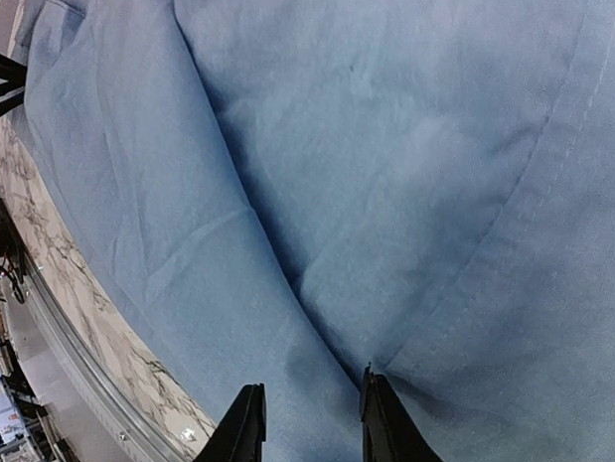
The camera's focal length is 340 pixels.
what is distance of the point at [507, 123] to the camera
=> Around 7.1 cm
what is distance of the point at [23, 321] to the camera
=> Around 46.4 cm
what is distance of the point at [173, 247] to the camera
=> Around 13.3 cm
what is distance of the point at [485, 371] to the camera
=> Around 8.6 cm
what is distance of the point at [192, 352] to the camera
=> Around 14.1 cm
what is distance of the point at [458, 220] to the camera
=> Around 8.4 cm
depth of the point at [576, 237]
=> Around 6.7 cm
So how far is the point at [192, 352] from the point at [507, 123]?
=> Around 14.6 cm
